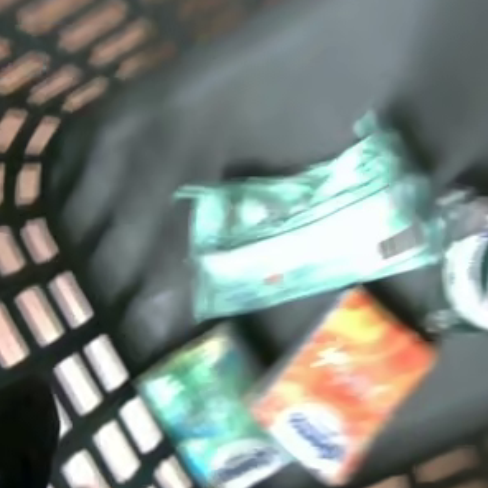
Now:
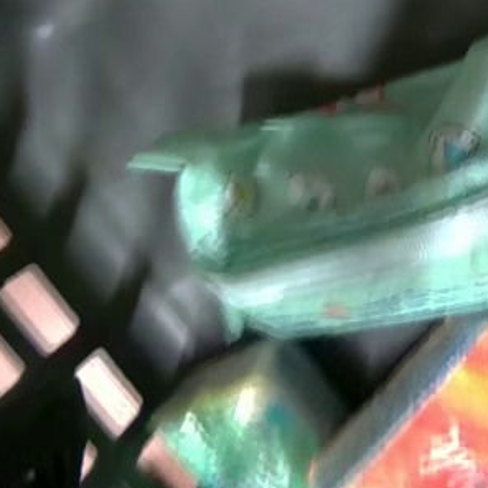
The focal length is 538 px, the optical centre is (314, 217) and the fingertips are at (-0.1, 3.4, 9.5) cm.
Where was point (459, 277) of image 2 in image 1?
[338, 250]
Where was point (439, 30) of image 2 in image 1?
[327, 149]
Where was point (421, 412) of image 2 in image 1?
[317, 334]
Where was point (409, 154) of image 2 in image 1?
[315, 195]
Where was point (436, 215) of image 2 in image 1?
[328, 218]
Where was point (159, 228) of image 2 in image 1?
[153, 256]
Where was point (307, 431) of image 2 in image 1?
[245, 375]
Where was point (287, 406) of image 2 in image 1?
[236, 355]
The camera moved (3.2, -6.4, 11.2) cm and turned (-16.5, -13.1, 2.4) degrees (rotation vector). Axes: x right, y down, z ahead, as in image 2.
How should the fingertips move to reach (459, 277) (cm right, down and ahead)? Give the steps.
In image 1: (338, 250)
Lens distortion: small
Without the rotation = (338, 250) rotated by (16.5, 13.1, -2.4) degrees = (466, 87)
Parallax in y = 87 - 277 = -190 px
Pixels from centre = 87 - 217 = -130 px
Depth = (focal length * move down - pixels from centre * move ahead) / parallax = (538 * (-6.4) - (-130) * 11.2) / (-190) = (-3443.2 - (-1456)) / (-190) = -1987.2 / (-190) = 10.5 cm
Right of the camera = (x - centre x) * depth / focal length = (459 - 314) * 10.5 / 538 = 2.8 cm
Down from the camera = (y - centre y) * depth / focal length = (277 - 217) * 10.5 / 538 = 1.2 cm
Offset = (right, down, depth) - fingertips = (2.8, 1.2, 10.5) - (-0.1, 3.4, 9.5) = (2.9, -2.2, 1.0) cm
Would the fingertips close on that exact spot? no
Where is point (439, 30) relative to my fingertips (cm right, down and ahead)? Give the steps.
In image 1: (327, 149)
Lens distortion: small
Without the rotation = (327, 149) rotated by (16.5, 13.1, -2.4) degrees = (454, -29)
Parallax in y = -29 - 30 = -59 px
Pixels from centre = -29 - 217 = -246 px
Depth = (focal length * move down - pixels from centre * move ahead) / parallax = (538 * (-6.4) - (-246) * 11.2) / (-59) = (-3443.2 - (-2755.2)) / (-59) = -688 / (-59) = 11.7 cm
Right of the camera = (x - centre x) * depth / focal length = (439 - 314) * 11.7 / 538 = 2.7 cm
Down from the camera = (y - centre y) * depth / focal length = (30 - 217) * 11.7 / 538 = -4.1 cm
Offset = (right, down, depth) - fingertips = (2.7, -4.1, 11.7) - (-0.1, 3.4, 9.5) = (2.8, -7.5, 2.2) cm
Would the fingertips close on that exact spot? no
